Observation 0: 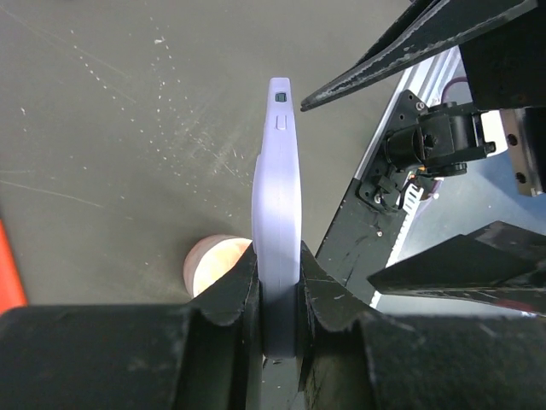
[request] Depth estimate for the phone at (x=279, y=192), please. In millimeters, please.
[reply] roughly 88 mm
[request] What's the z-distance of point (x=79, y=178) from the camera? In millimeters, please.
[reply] roughly 350 mm
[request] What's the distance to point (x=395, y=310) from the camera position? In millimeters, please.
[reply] roughly 519 mm
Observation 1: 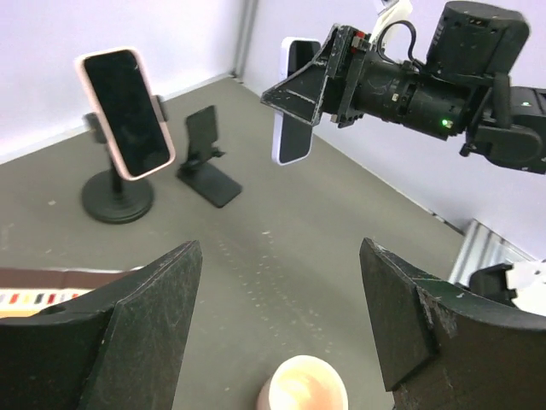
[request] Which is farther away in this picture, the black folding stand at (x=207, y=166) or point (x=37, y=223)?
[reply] the black folding stand at (x=207, y=166)
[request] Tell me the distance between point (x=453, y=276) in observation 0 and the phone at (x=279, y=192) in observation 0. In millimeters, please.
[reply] roughly 104 mm
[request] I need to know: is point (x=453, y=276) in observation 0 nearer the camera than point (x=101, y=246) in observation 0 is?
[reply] yes
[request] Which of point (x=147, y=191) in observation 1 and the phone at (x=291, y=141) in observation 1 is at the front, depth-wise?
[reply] the phone at (x=291, y=141) in observation 1
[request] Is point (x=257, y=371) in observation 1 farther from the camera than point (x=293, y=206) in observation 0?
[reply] yes
